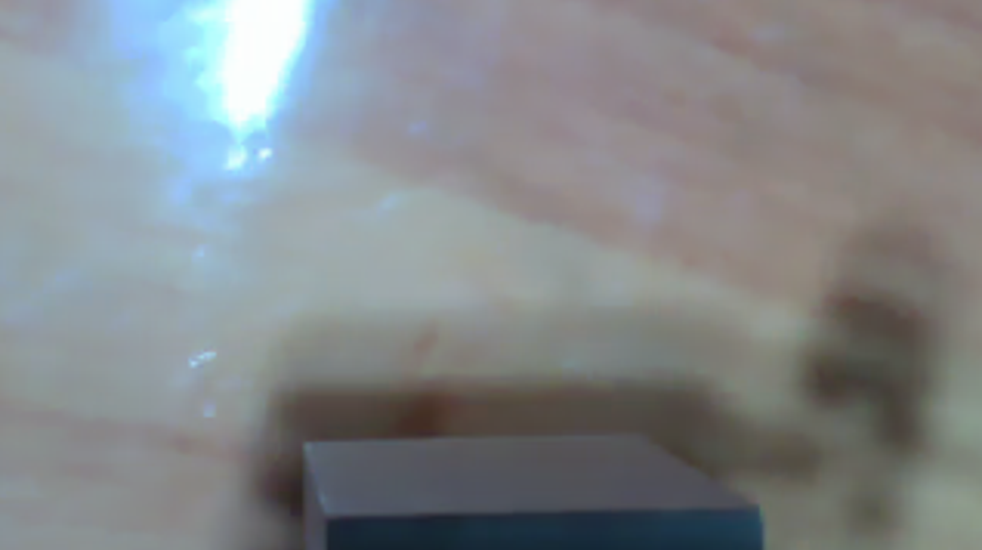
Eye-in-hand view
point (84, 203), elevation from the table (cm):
0.0
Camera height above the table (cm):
29.1
